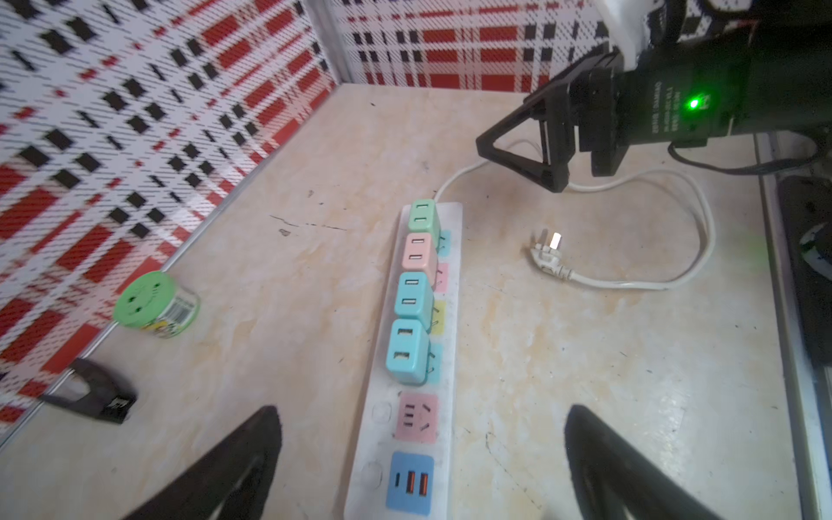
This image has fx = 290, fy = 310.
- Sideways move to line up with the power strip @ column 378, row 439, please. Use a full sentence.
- Measured left/right from the fingertips, the power strip @ column 378, row 439 sits 3 cm to the left.
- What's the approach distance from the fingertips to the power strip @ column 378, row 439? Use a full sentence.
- The axial distance from the jaws to the power strip @ column 378, row 439 is 9 cm.
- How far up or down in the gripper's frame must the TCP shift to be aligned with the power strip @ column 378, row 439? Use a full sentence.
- The up/down move of the end effector in its own frame that lines it up with the power strip @ column 378, row 439 is 15 cm down.
